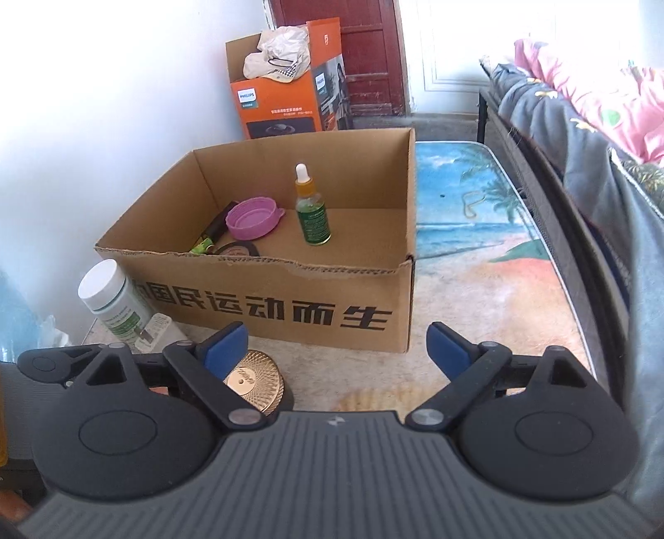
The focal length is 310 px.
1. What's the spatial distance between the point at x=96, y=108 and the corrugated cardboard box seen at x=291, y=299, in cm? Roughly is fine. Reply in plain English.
roughly 100 centimetres
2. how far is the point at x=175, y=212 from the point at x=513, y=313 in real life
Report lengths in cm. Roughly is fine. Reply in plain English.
About 41 centimetres, straight-line.
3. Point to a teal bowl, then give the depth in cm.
No teal bowl in view, so I can't say.
